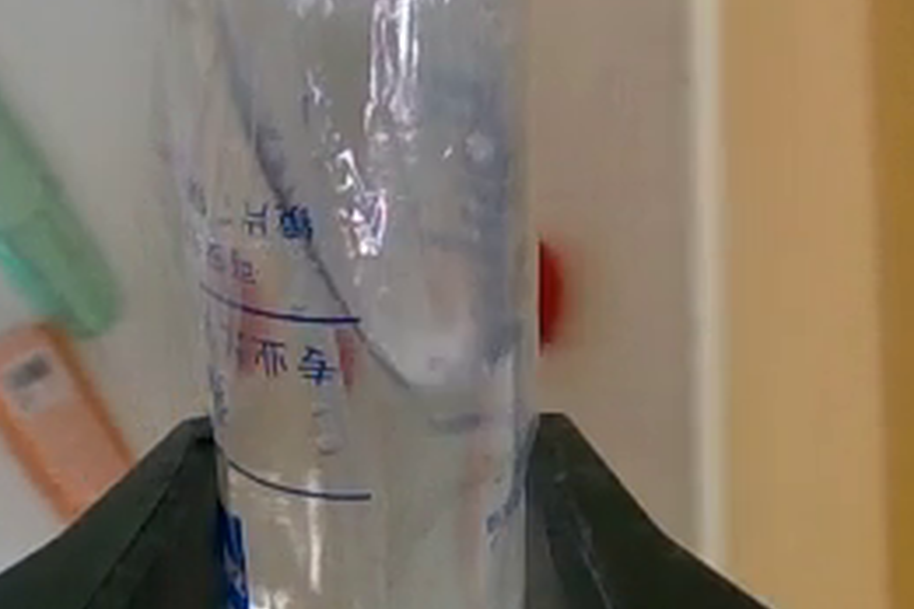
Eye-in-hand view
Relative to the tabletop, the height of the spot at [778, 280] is 0.171 metres.
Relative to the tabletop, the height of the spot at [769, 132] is 0.171 metres.
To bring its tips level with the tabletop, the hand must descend 0.240 metres.
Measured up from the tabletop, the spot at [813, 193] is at 0.171 metres.
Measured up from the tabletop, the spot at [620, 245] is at 0.218 metres.
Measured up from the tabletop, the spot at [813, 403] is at 0.171 metres.
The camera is 0.371 metres above the tabletop.
